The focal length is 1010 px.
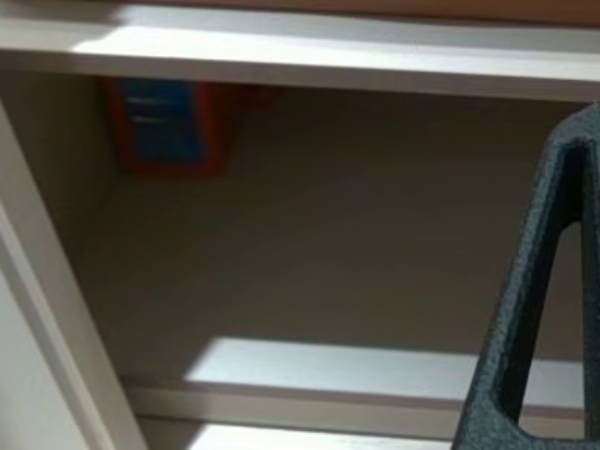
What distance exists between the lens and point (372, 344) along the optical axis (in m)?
0.94

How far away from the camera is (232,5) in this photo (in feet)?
2.30

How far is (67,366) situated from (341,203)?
0.37 metres

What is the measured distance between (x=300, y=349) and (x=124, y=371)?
0.16 metres

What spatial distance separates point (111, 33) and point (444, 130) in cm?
50.6

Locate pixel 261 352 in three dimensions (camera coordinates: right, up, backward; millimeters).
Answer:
(-30, -117, -956)

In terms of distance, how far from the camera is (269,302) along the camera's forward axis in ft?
3.27

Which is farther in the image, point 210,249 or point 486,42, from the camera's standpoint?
point 210,249

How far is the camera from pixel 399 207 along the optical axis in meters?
1.06

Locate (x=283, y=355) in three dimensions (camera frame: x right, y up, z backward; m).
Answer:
(-0.011, -0.120, -0.950)

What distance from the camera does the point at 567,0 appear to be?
0.63 m

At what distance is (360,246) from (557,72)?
0.43 meters

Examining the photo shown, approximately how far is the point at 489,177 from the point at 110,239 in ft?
1.29

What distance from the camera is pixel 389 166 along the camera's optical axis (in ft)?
3.60

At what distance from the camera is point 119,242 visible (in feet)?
3.52

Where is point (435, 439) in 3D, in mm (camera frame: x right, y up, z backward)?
(126, -199, -930)

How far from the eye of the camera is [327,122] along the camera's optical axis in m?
1.16

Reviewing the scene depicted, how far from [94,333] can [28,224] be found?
0.432 ft

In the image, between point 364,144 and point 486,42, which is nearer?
point 486,42

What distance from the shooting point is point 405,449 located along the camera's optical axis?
0.92 meters
